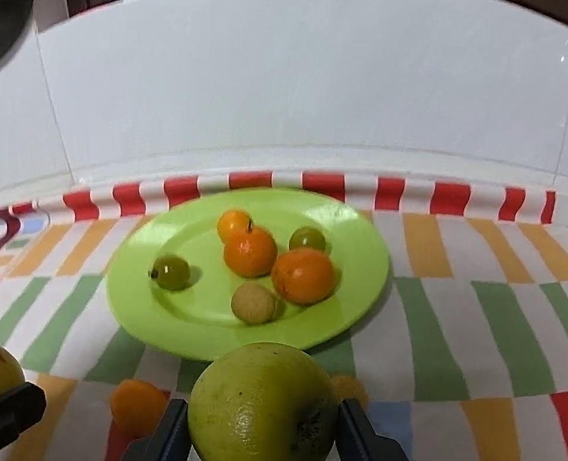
what is distance of the striped cloth at pixel (493, 329) to the camera
Use mm.
Answer: 220
